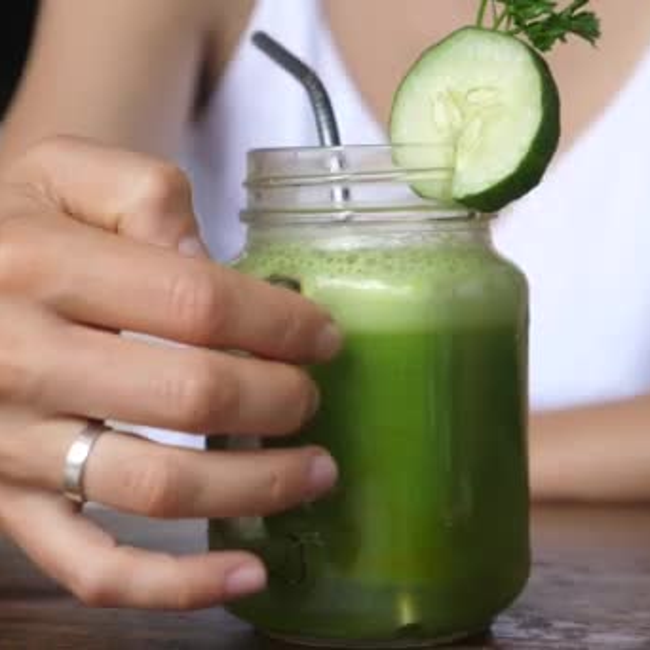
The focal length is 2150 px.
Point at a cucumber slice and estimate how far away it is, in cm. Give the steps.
Position in the image: (479, 116)
Edges: (455, 33), (506, 204)
Apparent size = sqrt((506 - 455)**2 + (204 - 33)**2) = 178 px
True size ~ 4.4 cm
Depth = focal length * true size / apparent size = 2150 * 4.4 / 178 = 53.1 cm
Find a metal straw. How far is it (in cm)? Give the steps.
Position in the image: (306, 82)
Edges: (265, 33), (339, 145)
Apparent size = sqrt((339 - 265)**2 + (145 - 33)**2) = 134 px
True size ~ 3.6 cm
Depth = focal length * true size / apparent size = 2150 * 3.6 / 134 = 57.8 cm
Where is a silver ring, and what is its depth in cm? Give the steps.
Position in the image: (80, 460)
Edges: (69, 498), (92, 420)
Apparent size = sqrt((92 - 69)**2 + (498 - 420)**2) = 81 px
True size ~ 1.9 cm
Depth = focal length * true size / apparent size = 2150 * 1.9 / 81 = 50.4 cm
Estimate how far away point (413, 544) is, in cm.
52.6
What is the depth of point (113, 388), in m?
0.493
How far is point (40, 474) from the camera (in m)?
0.512
